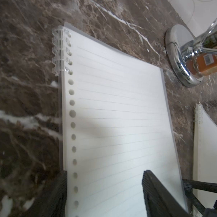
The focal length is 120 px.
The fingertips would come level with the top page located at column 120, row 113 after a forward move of 0.073m.
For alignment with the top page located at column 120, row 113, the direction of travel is right.
